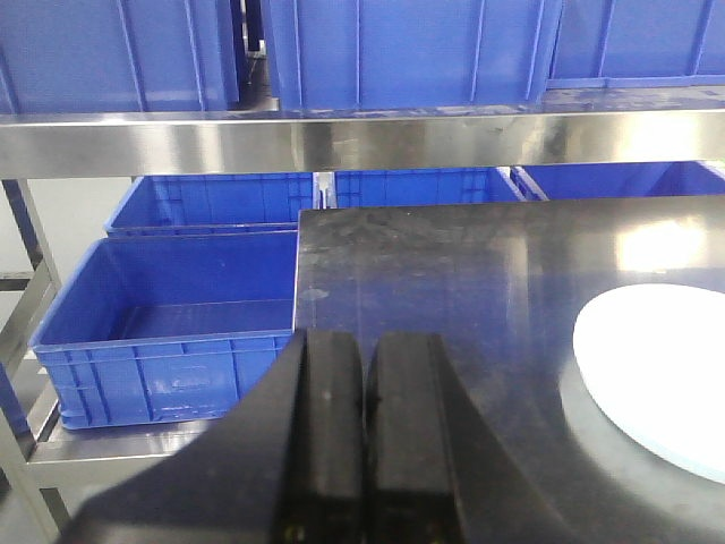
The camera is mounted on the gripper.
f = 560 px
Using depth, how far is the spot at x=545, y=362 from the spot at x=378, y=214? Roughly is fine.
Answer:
254 millimeters.
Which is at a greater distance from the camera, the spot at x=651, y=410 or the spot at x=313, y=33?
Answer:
The spot at x=313, y=33.
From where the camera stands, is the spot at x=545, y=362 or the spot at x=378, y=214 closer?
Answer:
The spot at x=545, y=362.
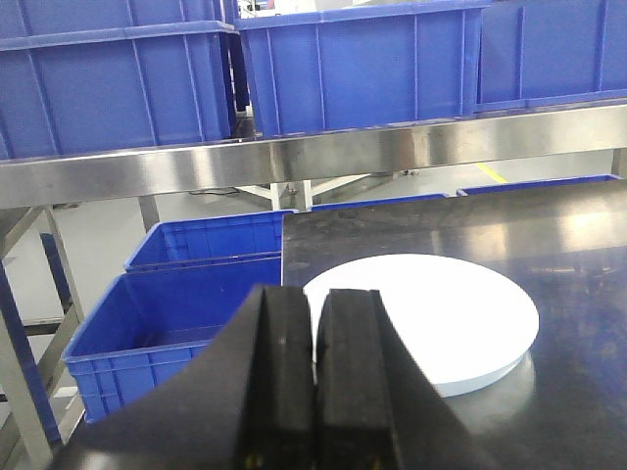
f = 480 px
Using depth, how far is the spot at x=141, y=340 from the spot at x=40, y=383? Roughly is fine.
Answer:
324 millimeters.
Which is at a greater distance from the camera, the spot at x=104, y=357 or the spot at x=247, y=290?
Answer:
The spot at x=247, y=290.
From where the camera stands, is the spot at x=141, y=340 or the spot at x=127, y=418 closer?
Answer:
The spot at x=127, y=418.
